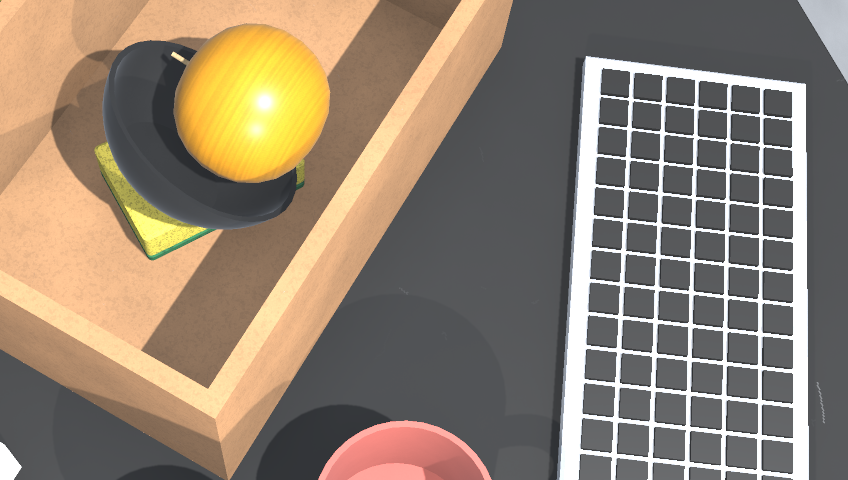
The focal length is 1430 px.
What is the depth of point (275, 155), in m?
0.695
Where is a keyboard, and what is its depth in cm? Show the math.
Position in the image: (687, 278)
Edge pixels: (570, 268), (806, 268)
Span in pixels = 806 − 570 = 236 px
True span ≈ 13.1 cm
Distance = focal length × true span ÷ span in pixels = 1430 × 13.1 ÷ 236 = 79.4 cm
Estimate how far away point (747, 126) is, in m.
0.813
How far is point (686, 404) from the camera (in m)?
0.746
